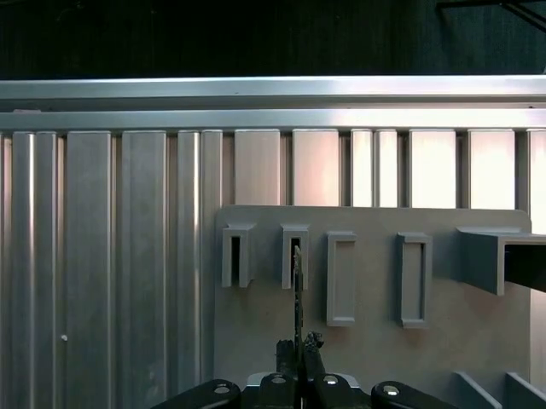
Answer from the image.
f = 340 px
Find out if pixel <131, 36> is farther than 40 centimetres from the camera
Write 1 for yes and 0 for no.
1
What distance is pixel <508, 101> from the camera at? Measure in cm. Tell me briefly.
Seen from the camera, pixel <508, 101> lies at a depth of 22.8 centimetres.
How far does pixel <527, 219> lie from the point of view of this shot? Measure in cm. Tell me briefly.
Seen from the camera, pixel <527, 219> lies at a depth of 22.2 centimetres.
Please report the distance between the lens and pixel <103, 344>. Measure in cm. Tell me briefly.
From the viewpoint of this photo, pixel <103, 344> is 23.4 centimetres away.
